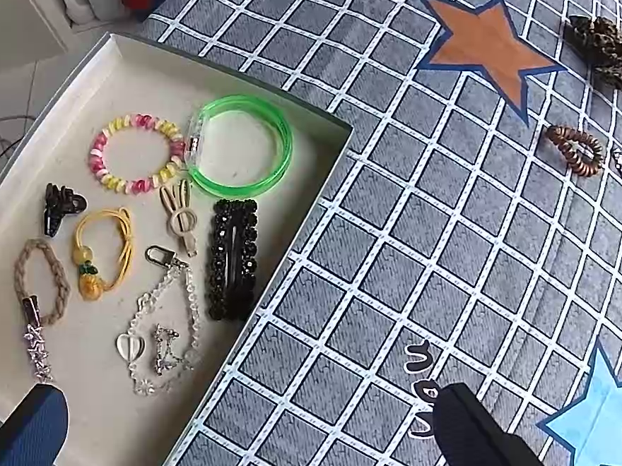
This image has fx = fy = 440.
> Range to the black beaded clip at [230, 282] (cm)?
The black beaded clip at [230, 282] is at a depth of 27.8 centimeters.
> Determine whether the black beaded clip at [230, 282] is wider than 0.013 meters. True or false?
True
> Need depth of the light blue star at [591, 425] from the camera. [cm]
The range from the camera to the light blue star at [591, 425] is 24.8 centimeters.
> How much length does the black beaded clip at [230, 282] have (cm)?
A ruler laid along the black beaded clip at [230, 282] would read about 7.9 centimeters.
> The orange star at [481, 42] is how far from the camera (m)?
The estimated depth of the orange star at [481, 42] from the camera is 0.314 meters.
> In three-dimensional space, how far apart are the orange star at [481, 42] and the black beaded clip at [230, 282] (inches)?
The orange star at [481, 42] and the black beaded clip at [230, 282] are 12.1 inches apart.
